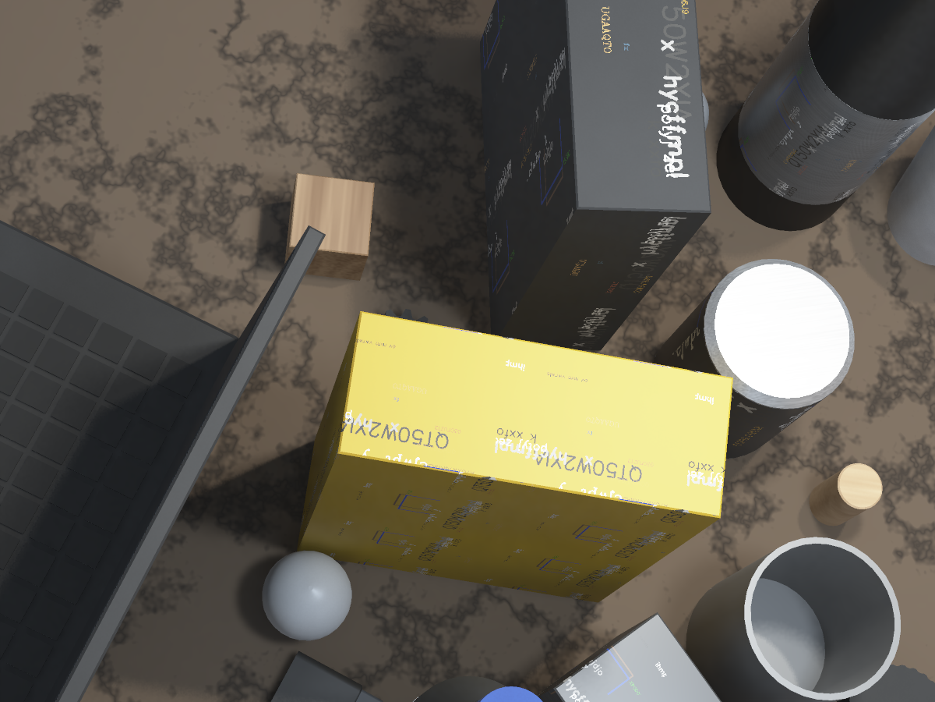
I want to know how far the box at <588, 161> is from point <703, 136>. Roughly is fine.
5 centimetres
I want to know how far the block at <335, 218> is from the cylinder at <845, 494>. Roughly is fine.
29 centimetres
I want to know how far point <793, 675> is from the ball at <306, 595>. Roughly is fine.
25 centimetres
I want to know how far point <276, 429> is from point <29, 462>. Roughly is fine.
12 centimetres
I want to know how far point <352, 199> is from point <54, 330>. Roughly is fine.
16 centimetres
